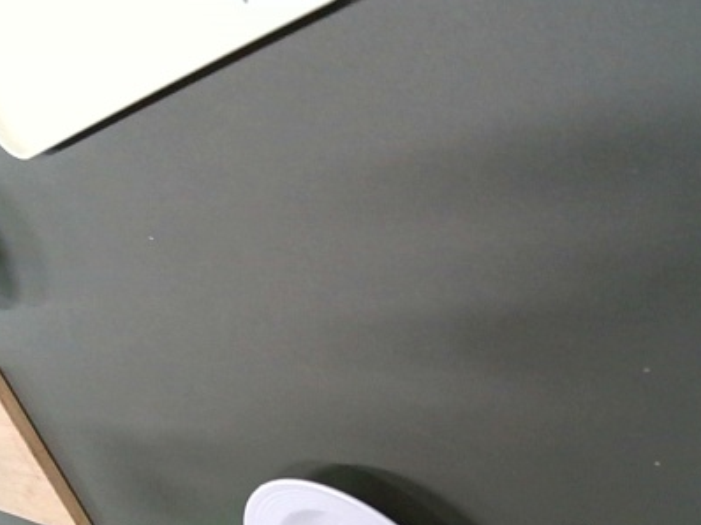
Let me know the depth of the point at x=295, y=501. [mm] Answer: 469
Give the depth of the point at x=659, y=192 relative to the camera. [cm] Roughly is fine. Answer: 26
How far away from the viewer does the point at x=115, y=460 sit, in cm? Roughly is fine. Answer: 71
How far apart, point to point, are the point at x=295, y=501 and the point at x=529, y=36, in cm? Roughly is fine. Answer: 34
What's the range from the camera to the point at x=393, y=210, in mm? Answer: 348
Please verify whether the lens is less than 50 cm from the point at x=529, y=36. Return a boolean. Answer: True
